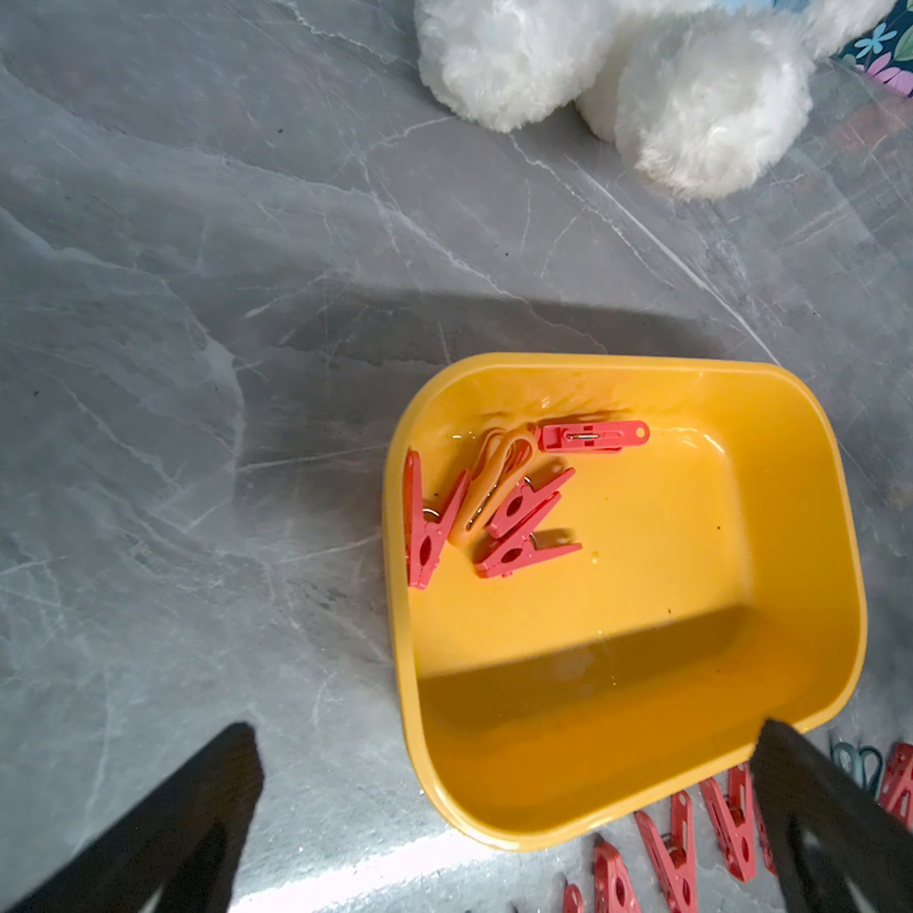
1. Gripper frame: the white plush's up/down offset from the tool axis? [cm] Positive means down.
-12.0
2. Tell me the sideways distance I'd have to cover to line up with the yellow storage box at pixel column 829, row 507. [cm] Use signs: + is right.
+16.0
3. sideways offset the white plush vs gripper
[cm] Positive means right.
+6.4
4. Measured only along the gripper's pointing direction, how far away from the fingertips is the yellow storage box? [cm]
16.0
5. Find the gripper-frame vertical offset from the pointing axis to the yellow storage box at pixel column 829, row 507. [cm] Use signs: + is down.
+5.1
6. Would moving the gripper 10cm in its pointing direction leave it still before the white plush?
yep
